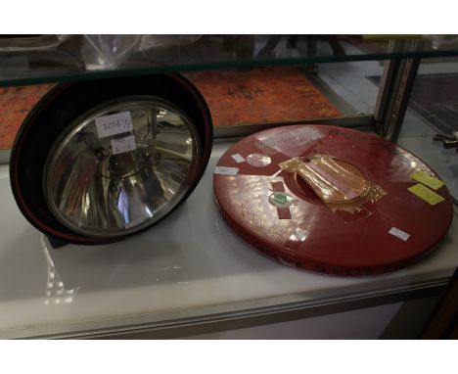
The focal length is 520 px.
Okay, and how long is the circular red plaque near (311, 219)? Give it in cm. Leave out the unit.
33.8
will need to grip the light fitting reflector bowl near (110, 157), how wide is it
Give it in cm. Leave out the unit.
26.9
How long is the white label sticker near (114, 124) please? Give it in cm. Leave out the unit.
4.4
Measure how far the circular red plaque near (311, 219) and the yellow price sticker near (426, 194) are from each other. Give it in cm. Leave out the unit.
18.6
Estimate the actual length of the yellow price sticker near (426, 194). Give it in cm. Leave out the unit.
5.3
